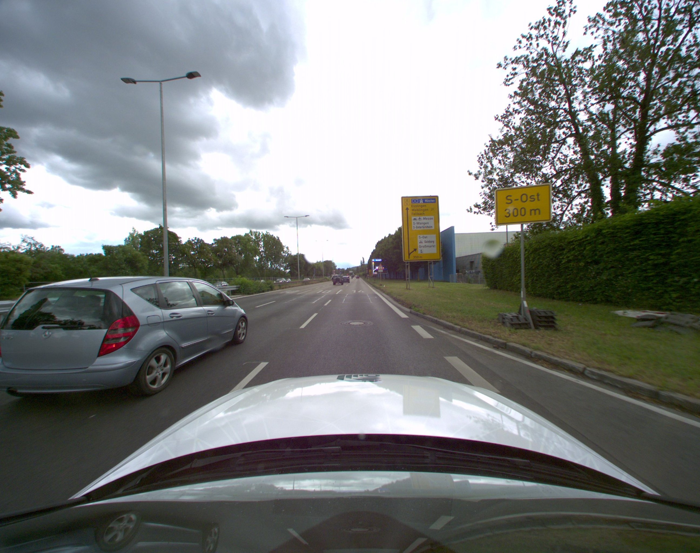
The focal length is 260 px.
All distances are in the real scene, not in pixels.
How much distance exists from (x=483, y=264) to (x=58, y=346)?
67.2 feet

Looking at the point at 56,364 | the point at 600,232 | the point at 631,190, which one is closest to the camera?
the point at 56,364

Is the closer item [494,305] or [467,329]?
[467,329]

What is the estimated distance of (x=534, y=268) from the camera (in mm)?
12518

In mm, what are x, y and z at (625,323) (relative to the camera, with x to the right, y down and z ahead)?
(6433, 1125, 6219)

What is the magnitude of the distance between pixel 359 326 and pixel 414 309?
3103mm

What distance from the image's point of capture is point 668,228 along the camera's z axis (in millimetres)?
6804

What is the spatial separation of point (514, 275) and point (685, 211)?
7.90 metres

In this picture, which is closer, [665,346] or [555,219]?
[665,346]

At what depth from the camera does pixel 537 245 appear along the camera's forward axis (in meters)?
11.7

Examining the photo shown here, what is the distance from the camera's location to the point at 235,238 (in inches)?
2776

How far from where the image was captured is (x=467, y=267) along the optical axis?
201 ft

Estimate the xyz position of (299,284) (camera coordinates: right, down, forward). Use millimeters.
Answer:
(-8528, 1502, 40376)

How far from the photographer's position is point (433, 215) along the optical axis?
2245cm

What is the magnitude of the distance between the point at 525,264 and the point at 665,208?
6265 millimetres

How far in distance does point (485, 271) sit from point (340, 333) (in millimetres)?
15249

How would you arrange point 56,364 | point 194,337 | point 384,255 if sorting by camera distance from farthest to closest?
1. point 384,255
2. point 194,337
3. point 56,364

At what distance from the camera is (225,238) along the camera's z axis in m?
62.2

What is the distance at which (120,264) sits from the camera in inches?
1128

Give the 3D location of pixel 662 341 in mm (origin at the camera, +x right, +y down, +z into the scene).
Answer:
(5421, 1168, 4619)

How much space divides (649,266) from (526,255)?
5.18 m

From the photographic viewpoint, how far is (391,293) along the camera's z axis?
19.3 m

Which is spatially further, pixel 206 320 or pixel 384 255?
pixel 384 255
